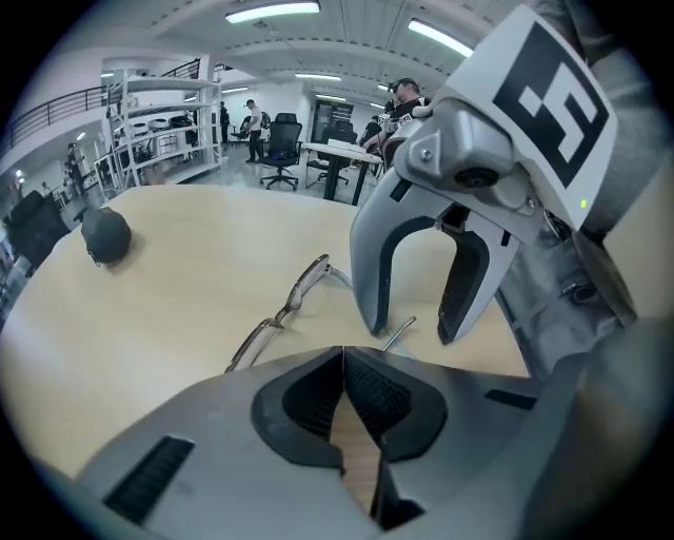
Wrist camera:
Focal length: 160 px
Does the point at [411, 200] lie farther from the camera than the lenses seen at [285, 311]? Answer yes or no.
no

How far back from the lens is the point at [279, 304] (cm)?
13 centimetres

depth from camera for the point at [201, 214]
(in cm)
20 centimetres

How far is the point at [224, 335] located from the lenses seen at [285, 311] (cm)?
5 centimetres

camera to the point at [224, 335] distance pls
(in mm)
100 millimetres

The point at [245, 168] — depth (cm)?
285 centimetres

